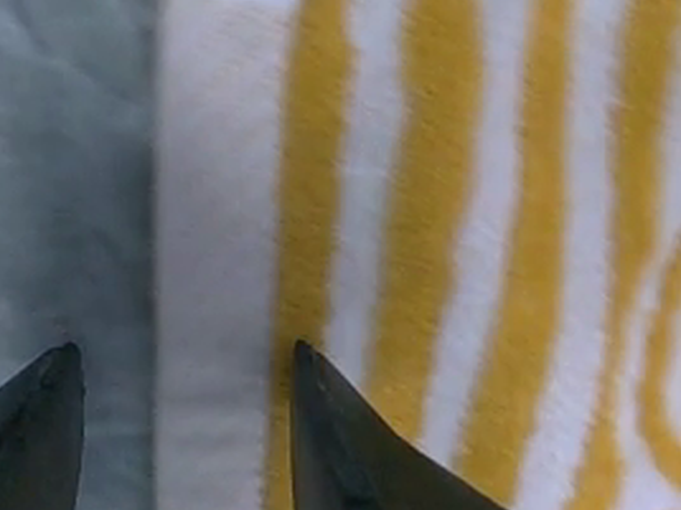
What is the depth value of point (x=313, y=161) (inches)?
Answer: around 5.6 inches
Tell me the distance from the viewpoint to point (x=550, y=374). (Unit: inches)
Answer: around 6.5 inches
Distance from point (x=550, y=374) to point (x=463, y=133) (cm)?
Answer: around 4.5 centimeters
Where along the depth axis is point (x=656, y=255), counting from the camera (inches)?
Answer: around 6.2 inches
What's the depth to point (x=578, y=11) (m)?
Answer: around 0.138 meters
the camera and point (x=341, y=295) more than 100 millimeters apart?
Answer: yes
